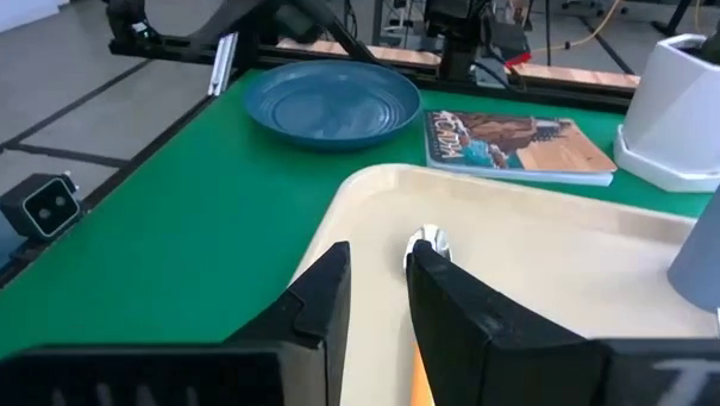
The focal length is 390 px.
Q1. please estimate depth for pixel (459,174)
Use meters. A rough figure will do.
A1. Approximately 0.45 metres

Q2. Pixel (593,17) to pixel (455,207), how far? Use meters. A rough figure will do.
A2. Approximately 4.87 metres

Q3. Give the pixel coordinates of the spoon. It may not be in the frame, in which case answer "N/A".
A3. (429,232)

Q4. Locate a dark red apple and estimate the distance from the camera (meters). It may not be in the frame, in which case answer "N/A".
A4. N/A

